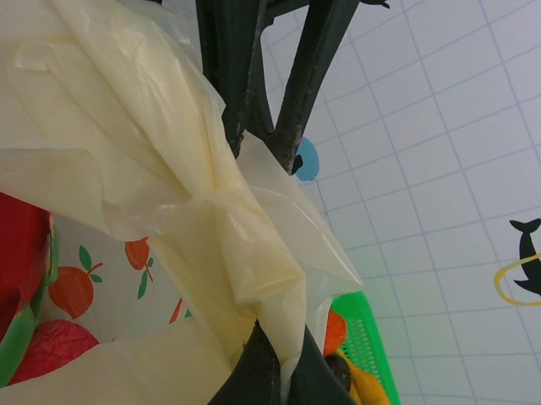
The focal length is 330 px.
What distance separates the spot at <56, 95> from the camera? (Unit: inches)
3 in

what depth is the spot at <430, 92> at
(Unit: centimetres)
51 cm

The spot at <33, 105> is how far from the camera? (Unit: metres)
0.08 m

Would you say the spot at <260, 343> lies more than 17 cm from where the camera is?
no

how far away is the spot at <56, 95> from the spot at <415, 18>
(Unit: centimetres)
57 cm

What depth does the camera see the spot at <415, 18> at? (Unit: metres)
0.51 m

